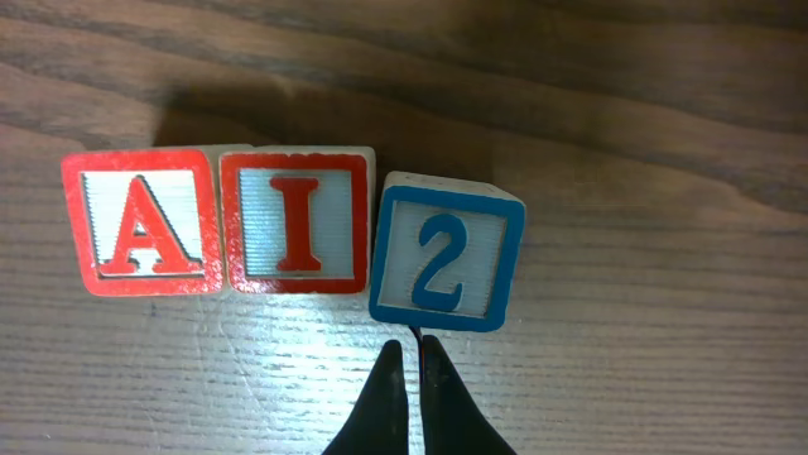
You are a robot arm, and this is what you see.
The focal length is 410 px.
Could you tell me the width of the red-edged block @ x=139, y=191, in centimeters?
Around 2.9 cm across.
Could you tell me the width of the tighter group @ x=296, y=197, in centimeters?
Around 3.0 cm across.
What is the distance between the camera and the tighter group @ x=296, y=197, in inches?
Estimated at 3.2 in.
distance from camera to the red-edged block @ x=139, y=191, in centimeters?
8.1 cm, roughly.
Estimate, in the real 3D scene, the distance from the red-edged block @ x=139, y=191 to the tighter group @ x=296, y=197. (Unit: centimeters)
Around 3.1 cm.
